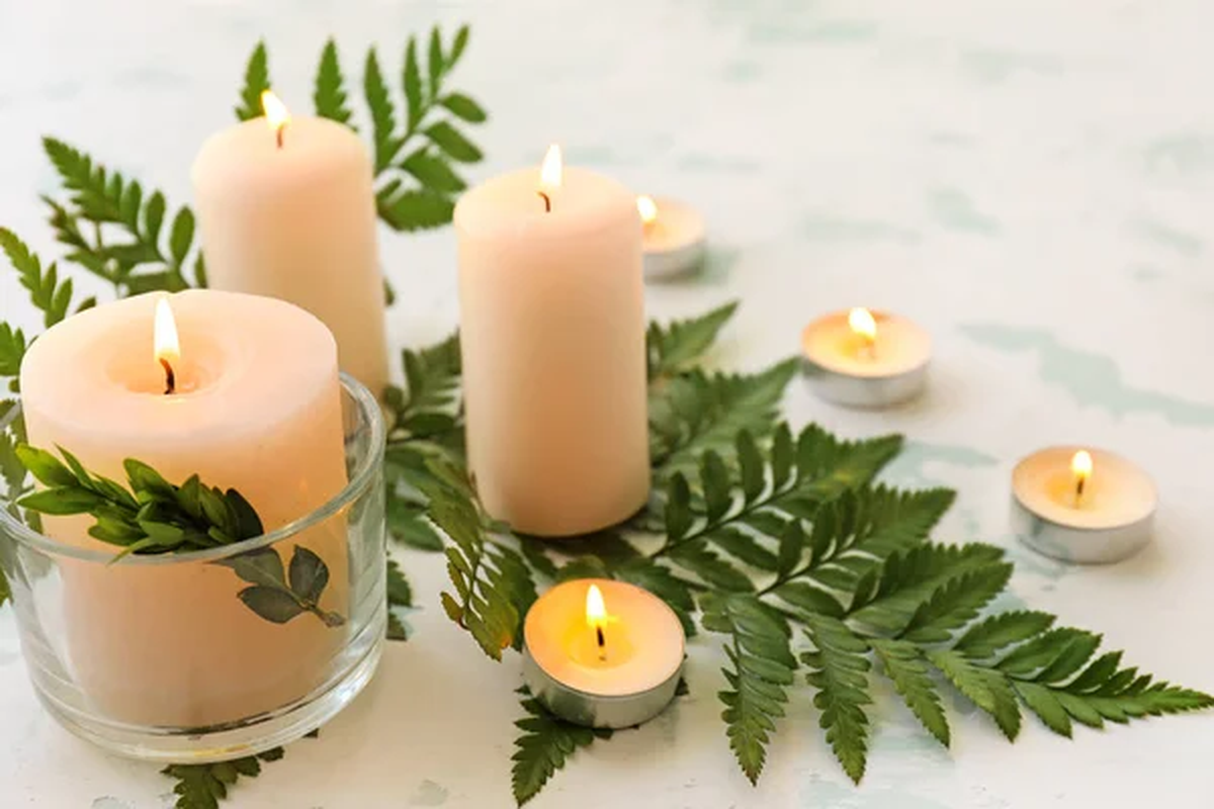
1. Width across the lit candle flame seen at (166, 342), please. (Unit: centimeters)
0.6 cm
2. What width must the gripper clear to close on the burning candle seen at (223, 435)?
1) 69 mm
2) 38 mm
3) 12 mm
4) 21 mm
1)
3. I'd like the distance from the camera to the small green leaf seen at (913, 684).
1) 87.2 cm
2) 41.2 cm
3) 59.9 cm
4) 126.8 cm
3)
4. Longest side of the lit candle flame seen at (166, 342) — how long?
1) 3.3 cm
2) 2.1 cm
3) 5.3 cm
2)
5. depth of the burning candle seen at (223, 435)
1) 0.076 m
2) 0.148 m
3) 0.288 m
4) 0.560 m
4)
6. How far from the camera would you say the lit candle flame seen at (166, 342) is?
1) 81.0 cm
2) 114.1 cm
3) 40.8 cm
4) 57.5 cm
4)
